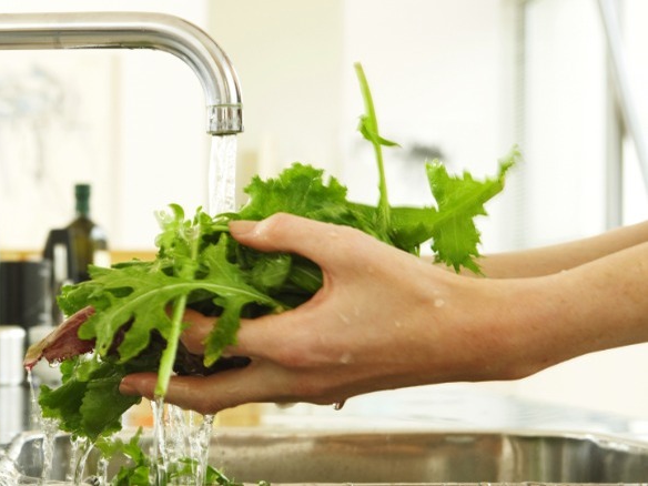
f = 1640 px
Camera-wise, the leafy green at x=242, y=277 or the dark glass bottle at x=76, y=246, which is closer?
The leafy green.
Between the leafy green at x=242, y=277 and the dark glass bottle at x=76, y=246, what's the distance? A rough figure will do.
It comes to 5 ft.
